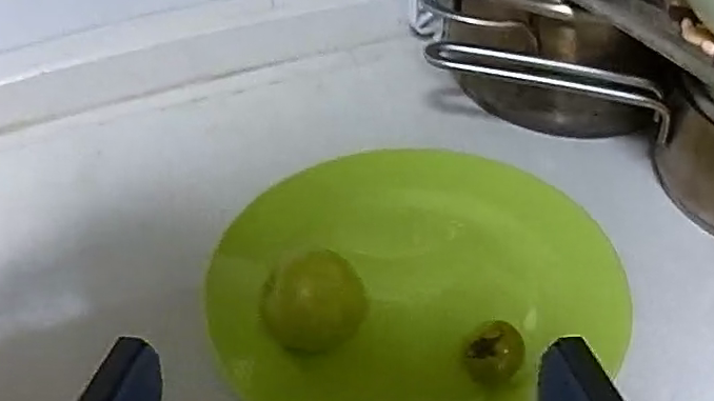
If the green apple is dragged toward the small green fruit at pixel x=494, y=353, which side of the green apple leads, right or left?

right

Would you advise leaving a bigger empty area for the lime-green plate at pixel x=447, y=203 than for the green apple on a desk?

yes

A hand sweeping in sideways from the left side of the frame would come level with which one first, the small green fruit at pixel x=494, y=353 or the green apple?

the green apple

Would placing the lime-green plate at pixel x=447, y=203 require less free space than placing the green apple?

no

